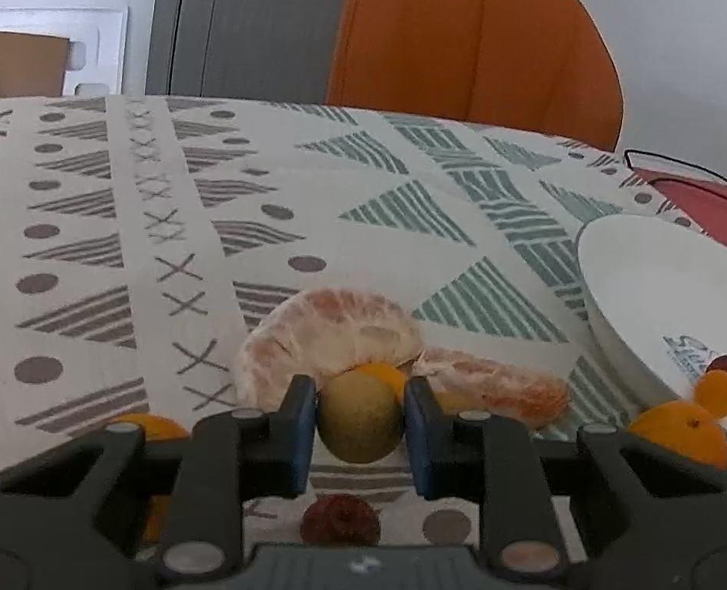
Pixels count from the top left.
Need depth of the surface at (264, 455) from the camera. Use a full sentence.
Answer: The z-distance from the camera to the surface at (264, 455) is 0.100m.
Is the surface at (289, 137) farther from the camera than the surface at (18, 402)?
Answer: Yes
How far does the surface at (368, 316) lie from the point of view of this shot? Use a full sentence.
Answer: Looking through the camera, the surface at (368, 316) is about 0.238m away.
how far away is the surface at (720, 28) from the camera in this shot
Use a full sentence.
Answer: The distance from the camera to the surface at (720, 28) is 0.812m.
The surface at (40, 30) — depth? Tell me briefly.
Answer: From the lens, the surface at (40, 30) is about 1.238m away.
Along the viewing direction, how far away is the surface at (15, 397)? Use a full sentence.
Answer: The image puts the surface at (15, 397) at a depth of 0.172m.
Length of the straight line joining the surface at (264, 455) and the surface at (720, 28)? Use a full sentence.
Answer: The surface at (264, 455) and the surface at (720, 28) sit about 1.101m from each other.
